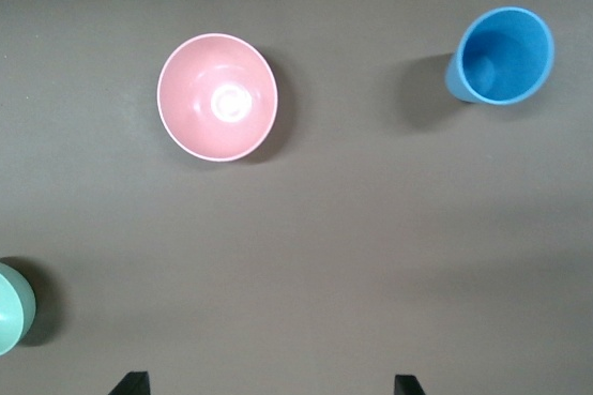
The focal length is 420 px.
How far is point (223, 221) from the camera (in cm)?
54.1
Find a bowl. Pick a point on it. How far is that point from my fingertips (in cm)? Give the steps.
Where the fingertips would meet: at (276, 383), depth: about 16.4 cm
Bowl: at (216, 81), depth: about 49.7 cm
Forward = object depth - fingertip depth = 49.7 - 16.4 = 33.3 cm
Right of the fingertips: about -9.4 cm
Down from the fingertips: about -24.2 cm
Straight-line distance = sqrt(forward^2 + right^2 + down^2) = sqrt(33.3^2 + (-9.4)^2 + (-24.2)^2) = 42.2 cm
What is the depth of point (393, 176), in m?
0.51
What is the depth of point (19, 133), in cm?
54.6
